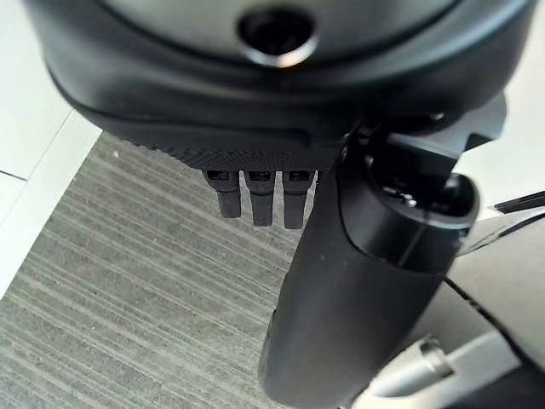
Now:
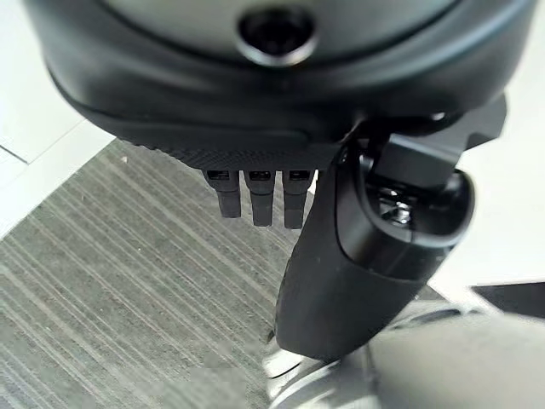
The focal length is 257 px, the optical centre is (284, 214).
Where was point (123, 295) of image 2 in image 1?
[153, 284]
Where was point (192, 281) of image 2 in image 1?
[212, 259]
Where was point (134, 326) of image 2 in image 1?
[169, 310]
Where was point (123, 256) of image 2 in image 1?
[141, 248]
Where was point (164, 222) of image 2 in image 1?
[172, 208]
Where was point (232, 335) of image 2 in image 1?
[262, 300]
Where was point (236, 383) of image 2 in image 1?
hidden
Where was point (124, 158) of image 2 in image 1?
[115, 153]
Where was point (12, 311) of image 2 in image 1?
[55, 319]
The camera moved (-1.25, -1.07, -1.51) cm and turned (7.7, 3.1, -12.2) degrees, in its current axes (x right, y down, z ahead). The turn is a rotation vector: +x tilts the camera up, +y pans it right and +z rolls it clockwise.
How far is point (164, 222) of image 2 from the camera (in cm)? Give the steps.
In image 1: (172, 208)
Lens distortion: small
With the camera's turn undone = (172, 208) rotated by (-7.7, -3.1, 12.2) degrees = (155, 217)
Shift in x = 155 - 164 = -9 px, too small to triangulate
Depth by eye ≈ 55.2 cm
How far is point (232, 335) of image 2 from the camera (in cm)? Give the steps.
In image 1: (262, 300)
Lens distortion: small
With the camera's turn undone = (262, 300) rotated by (-7.7, -3.1, 12.2) degrees = (224, 332)
Shift in x = 224 - 232 = -8 px, too small to triangulate
Depth by eye ≈ 51.9 cm
